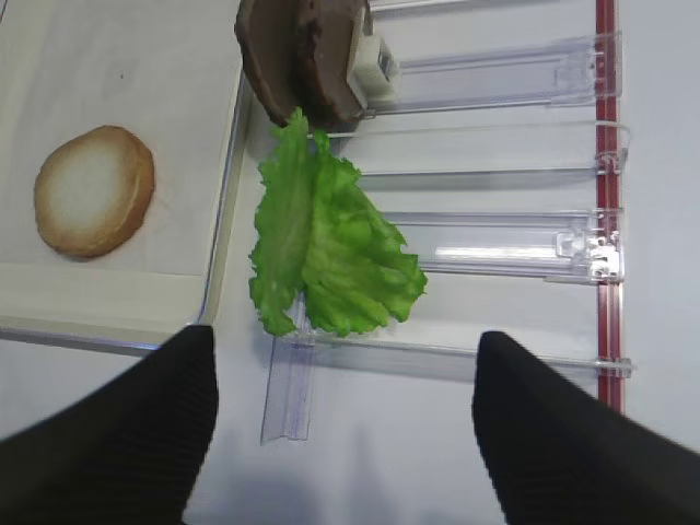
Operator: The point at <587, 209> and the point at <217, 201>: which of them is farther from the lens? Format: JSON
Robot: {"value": "point at <217, 201>"}
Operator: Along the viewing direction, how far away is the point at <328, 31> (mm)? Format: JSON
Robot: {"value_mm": 277}
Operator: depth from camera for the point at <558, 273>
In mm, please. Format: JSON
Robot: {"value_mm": 283}
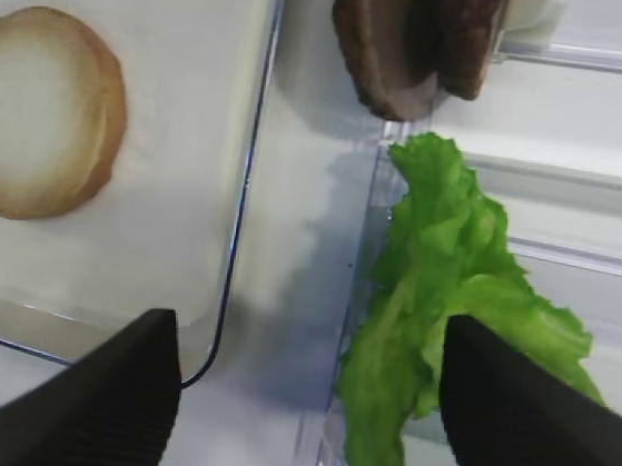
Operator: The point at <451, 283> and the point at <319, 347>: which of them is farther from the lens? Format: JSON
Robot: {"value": "point at <319, 347>"}
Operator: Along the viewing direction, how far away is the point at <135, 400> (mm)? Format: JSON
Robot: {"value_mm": 96}
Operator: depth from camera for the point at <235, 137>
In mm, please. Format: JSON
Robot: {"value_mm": 242}
